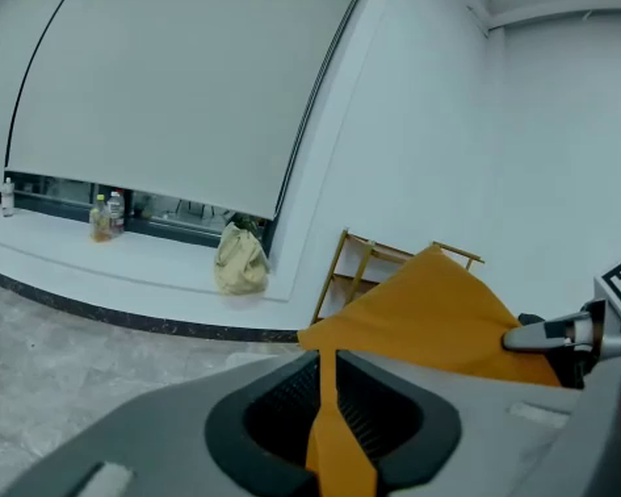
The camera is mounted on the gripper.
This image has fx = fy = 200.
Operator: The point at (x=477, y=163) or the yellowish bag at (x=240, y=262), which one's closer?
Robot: yellowish bag at (x=240, y=262)
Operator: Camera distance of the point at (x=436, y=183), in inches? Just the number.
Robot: 39.1
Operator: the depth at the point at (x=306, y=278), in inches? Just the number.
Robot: 37.2
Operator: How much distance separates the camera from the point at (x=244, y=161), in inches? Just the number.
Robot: 33.8
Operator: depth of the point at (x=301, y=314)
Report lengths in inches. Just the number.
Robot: 39.5
